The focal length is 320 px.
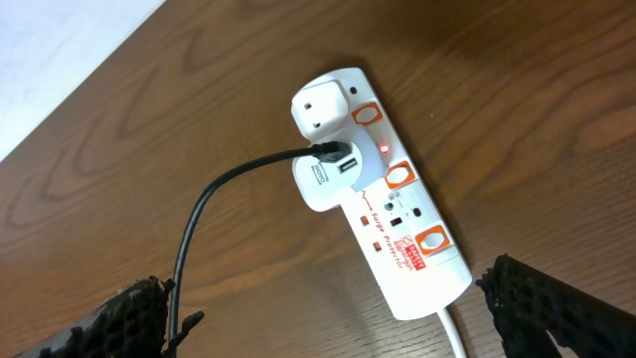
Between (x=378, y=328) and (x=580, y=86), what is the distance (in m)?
0.242

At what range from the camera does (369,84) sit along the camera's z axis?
0.263m

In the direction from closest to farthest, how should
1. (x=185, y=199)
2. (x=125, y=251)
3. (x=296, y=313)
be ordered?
(x=296, y=313), (x=185, y=199), (x=125, y=251)

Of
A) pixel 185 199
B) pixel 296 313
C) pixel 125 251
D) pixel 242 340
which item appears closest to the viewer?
pixel 296 313

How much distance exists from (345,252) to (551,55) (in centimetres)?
22.0

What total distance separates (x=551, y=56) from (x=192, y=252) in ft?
1.239

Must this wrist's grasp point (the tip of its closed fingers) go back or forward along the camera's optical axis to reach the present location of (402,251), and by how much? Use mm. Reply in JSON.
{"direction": "forward", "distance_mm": 150}

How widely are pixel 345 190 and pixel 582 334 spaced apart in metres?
0.173

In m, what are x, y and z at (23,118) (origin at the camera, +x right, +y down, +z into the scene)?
(-0.428, -0.086, 0.468)

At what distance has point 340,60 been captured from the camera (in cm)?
29.3

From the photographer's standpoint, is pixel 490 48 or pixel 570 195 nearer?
pixel 570 195

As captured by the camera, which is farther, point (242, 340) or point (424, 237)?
point (242, 340)

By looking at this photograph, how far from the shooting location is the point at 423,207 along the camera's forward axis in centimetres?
24.4

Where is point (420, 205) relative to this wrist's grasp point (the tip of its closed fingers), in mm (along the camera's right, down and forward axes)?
(80, -14, 150)

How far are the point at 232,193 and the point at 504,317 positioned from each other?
0.290 meters

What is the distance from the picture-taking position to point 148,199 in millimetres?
392

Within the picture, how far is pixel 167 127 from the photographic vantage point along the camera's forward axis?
37.9 centimetres

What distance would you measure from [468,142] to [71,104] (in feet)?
1.695

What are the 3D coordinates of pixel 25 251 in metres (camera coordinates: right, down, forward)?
(-0.457, 0.116, 0.503)

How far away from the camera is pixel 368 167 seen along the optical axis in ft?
0.735

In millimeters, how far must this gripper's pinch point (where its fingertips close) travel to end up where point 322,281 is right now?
213

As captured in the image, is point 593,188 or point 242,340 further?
point 242,340

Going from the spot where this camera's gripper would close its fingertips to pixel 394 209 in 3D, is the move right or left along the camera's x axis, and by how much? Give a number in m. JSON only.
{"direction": "right", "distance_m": 0.061}

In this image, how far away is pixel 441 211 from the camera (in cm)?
25.8

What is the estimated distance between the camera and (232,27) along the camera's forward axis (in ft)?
1.123

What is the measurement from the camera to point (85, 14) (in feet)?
1.185

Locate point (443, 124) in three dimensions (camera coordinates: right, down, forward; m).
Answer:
(0.104, -0.043, 0.259)
